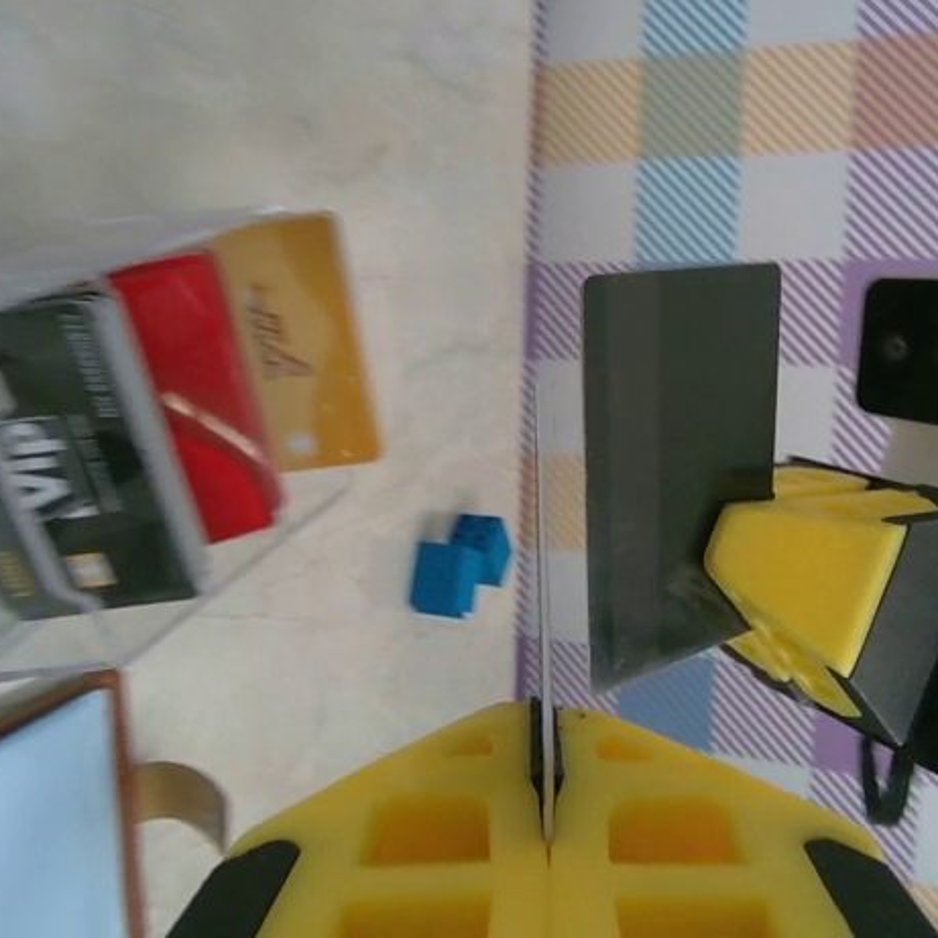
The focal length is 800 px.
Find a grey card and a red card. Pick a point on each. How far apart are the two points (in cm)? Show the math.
Grey card: at (678, 428), depth ≈ 16.2 cm
Red card: at (192, 397), depth ≈ 22.8 cm
Gap across the image ≈ 12.8 cm
Depth gap = 22.8 − 16.2 = 6.6 cm
Total distance = √(gap across the image² + depth gap²) = √(12.8² + 6.6²) = 14.4 cm
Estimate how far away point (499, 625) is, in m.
0.645
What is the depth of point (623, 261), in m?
0.715
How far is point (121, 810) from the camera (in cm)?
26.9
